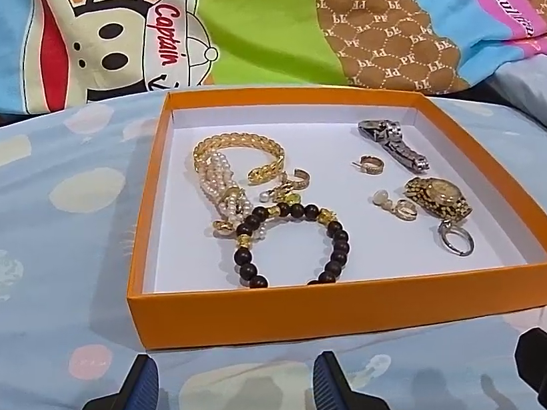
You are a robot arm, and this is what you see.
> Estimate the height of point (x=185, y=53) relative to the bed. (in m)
Its height is 0.020 m.
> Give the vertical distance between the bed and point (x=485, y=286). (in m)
It's 0.023 m up.
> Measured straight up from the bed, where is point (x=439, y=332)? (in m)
Its height is 0.000 m.
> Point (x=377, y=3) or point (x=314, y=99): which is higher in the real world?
It's point (x=377, y=3).
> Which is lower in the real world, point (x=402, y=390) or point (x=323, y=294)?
Point (x=402, y=390) is lower.
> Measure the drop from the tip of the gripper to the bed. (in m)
The tips are 0.022 m up.
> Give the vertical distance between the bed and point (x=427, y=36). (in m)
It's 0.047 m up.
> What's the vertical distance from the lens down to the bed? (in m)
The camera is at 0.138 m.
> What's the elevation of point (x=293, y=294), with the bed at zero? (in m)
It's 0.029 m up.
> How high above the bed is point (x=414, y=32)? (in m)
It's 0.049 m up.
